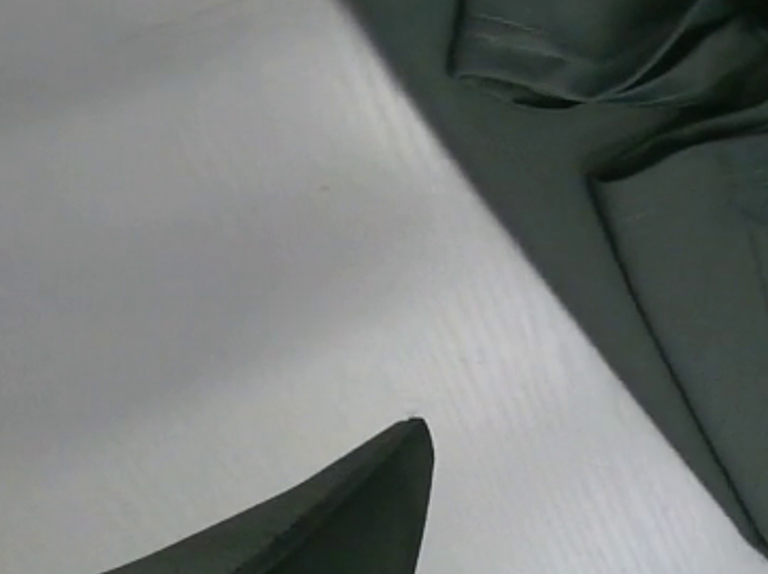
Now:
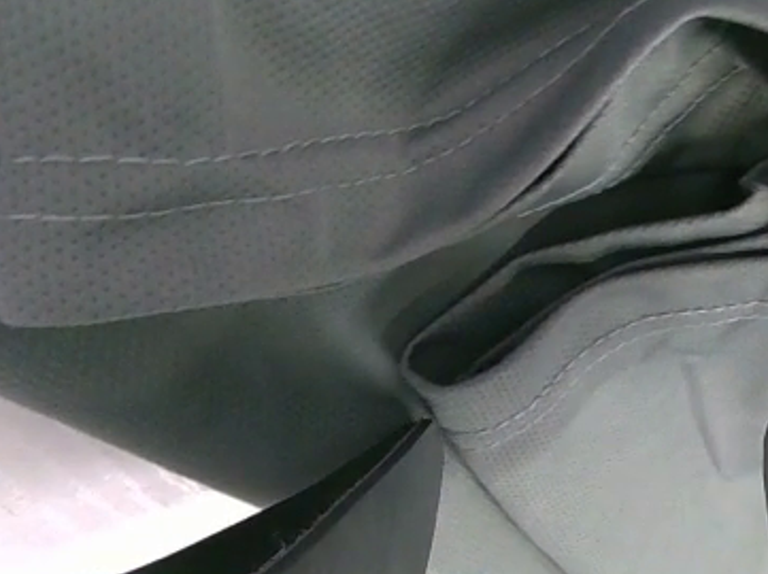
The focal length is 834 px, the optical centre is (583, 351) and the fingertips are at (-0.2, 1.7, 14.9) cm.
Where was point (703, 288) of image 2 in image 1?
[746, 151]
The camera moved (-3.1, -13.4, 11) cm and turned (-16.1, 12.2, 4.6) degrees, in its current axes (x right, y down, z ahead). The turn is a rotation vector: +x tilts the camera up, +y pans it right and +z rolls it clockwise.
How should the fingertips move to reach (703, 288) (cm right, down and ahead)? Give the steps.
In image 1: (746, 151)
Lens distortion: small
With the camera's turn undone = (746, 151) rotated by (16.1, -12.2, -4.6) degrees = (546, -124)
Parallax in y = -124 - 288 = -412 px
Pixels from centre = -124 - 351 = -475 px
Depth = (focal length × move down - pixels from centre × move ahead) / parallax = (834 × (-13.4) - (-475) × 11) / (-412) = (-11175.6 - (-5225)) / (-412) = -5950.6 / (-412) = 14.4 cm
Right of the camera = (x - centre x) × depth / focal length = (703 - 583) × 14.4 / 834 = 2.1 cm
Down from the camera = (y - centre y) × depth / focal length = (288 - 351) × 14.4 / 834 = -1.1 cm
Offset = (right, down, depth) - fingertips = (2.1, -1.1, 14.4) - (-0.2, 1.7, 14.9) = (2.3, -2.8, -0.5) cm
Is that point where the fingertips would close? no
